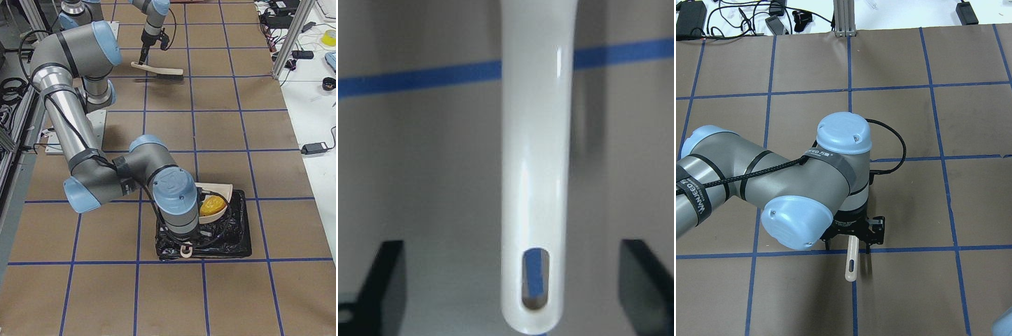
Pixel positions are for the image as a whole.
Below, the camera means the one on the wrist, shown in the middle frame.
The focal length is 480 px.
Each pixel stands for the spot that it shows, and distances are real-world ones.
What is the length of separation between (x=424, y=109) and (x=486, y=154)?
41mm

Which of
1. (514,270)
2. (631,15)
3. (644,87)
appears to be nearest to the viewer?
(514,270)

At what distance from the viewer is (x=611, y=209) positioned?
27.4 centimetres

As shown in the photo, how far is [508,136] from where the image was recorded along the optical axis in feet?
0.534

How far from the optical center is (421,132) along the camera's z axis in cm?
23.7

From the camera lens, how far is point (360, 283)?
30.4cm

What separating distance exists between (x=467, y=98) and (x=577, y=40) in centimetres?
5.8

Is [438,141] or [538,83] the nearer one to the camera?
[538,83]

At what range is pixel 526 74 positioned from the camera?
149mm

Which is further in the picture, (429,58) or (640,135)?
(640,135)

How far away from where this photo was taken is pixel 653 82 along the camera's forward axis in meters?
0.227

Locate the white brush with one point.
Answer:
[538,101]

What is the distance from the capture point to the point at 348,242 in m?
0.281

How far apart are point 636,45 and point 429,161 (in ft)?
0.379

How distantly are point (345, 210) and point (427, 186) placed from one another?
50 mm

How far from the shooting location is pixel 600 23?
0.682ft

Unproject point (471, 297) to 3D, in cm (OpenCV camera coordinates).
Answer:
(-2.3, 8.4, 31.7)

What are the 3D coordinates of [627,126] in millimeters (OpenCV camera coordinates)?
(60, -21, 241)
